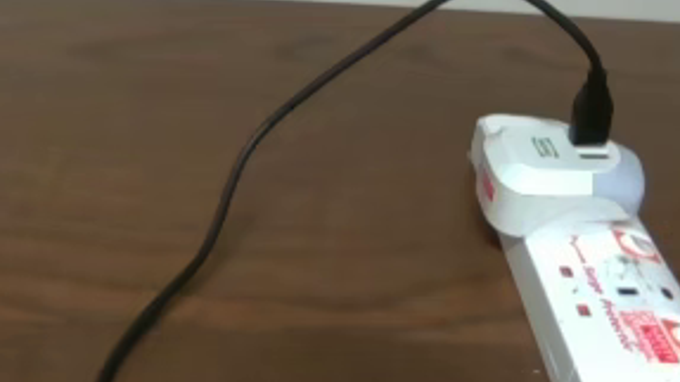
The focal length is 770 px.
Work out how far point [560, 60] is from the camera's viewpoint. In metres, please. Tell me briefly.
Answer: Approximately 0.548 m.
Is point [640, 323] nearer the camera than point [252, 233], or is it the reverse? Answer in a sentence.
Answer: Point [640, 323] is in front.
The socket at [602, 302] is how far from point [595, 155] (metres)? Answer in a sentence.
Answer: I'd say 0.071 m.
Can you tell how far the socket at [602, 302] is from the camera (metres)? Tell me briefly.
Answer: About 0.317 m from the camera.
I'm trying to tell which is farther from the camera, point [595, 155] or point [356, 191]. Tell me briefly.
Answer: Point [356, 191], by depth.
